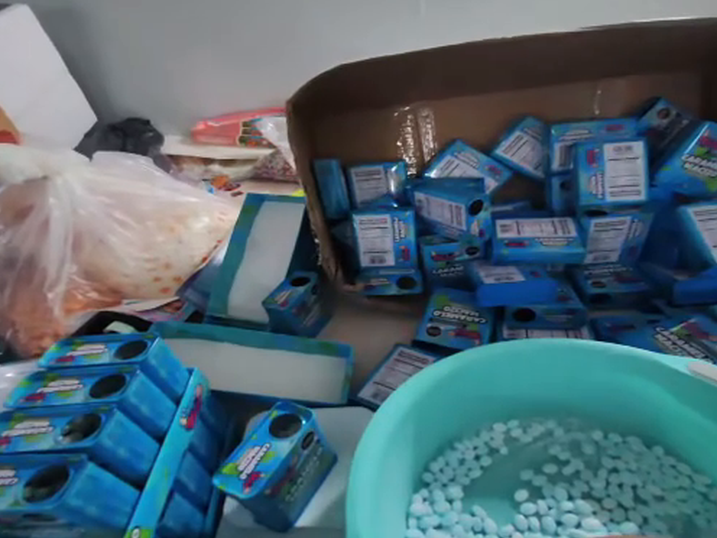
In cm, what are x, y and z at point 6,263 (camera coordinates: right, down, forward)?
(-44.0, -0.9, 57.5)

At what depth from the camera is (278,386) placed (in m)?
0.510

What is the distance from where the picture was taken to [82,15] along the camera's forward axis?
40.25 inches

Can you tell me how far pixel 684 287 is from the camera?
1.577 ft

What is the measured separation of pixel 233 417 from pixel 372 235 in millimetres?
305

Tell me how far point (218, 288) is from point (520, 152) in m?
0.455

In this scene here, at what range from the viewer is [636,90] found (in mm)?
578

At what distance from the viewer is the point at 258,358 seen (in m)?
0.509

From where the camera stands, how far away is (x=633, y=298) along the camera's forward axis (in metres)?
0.542

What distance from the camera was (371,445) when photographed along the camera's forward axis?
32.0cm

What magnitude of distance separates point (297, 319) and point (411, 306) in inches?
5.60

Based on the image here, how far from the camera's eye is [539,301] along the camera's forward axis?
18.91 inches

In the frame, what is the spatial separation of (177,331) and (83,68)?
1001 millimetres

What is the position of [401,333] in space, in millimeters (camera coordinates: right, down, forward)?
(52, 103, 551)

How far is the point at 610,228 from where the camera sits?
523 millimetres

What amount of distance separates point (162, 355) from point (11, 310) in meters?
0.378

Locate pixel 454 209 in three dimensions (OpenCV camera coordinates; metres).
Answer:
(0.107, -0.089, 0.509)

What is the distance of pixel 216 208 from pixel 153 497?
22.09 inches
